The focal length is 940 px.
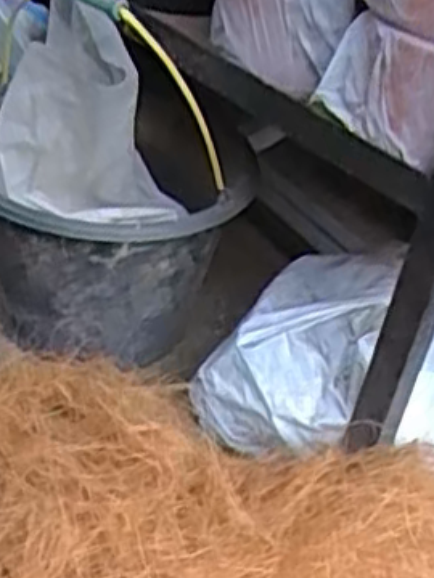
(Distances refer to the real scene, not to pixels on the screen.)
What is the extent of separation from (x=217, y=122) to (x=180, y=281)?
0.148 metres

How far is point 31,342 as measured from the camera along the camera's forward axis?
35.06 inches

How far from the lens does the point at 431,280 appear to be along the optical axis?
65.8cm

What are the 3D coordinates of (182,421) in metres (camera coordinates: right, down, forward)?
(-0.029, 0.112, 0.791)

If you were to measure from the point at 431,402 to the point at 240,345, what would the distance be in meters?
0.163

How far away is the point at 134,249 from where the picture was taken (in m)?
0.803

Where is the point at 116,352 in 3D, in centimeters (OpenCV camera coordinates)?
(-9.6, 6.1, 89.7)

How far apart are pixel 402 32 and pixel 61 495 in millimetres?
389

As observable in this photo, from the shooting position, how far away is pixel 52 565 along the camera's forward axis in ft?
2.014

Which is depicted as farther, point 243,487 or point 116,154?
point 116,154

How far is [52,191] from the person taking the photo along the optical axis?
86.5cm

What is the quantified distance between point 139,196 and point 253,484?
33.2 centimetres

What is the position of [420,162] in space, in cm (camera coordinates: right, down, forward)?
(13.3, -8.2, 64.7)

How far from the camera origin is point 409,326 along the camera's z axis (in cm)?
68.9

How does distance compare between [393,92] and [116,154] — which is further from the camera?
[116,154]

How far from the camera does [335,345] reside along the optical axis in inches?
31.76

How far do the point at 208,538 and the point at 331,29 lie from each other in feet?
1.227

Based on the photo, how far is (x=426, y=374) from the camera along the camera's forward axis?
0.772 meters

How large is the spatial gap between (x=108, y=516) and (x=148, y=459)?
5.0cm

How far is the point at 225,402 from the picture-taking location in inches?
32.50
